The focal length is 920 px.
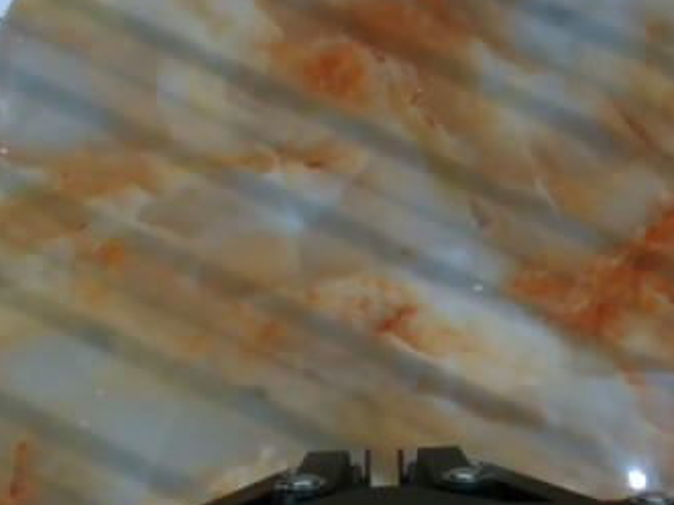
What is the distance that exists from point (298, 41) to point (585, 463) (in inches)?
8.22

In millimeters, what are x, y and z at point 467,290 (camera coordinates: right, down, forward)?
(53, 15, 373)

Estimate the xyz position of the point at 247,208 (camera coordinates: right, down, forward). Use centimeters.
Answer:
(-3.7, -1.8, 38.1)

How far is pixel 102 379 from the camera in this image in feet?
1.237

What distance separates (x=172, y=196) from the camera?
383mm

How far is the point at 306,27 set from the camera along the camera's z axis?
38.7 centimetres

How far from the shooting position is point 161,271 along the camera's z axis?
38.0cm

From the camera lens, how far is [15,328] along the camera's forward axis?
38.1 cm

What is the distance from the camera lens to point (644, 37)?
38.0 cm

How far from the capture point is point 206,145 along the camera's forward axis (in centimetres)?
38.5

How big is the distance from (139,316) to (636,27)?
0.783 ft

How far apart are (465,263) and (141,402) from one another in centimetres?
14.1

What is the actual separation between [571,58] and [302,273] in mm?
145

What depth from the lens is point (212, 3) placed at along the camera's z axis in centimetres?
39.0

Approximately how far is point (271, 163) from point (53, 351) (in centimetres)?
11.5

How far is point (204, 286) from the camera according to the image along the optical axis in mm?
379

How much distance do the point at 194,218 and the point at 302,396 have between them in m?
0.085

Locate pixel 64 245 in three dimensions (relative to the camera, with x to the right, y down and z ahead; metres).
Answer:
(-0.111, -0.003, 0.383)
